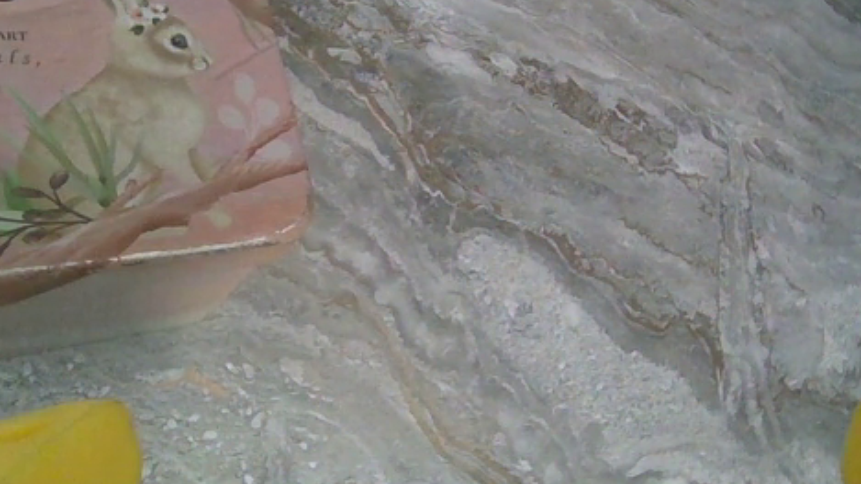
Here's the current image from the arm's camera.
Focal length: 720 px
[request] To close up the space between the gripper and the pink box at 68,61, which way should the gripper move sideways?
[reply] left
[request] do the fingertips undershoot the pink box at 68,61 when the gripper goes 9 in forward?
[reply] No
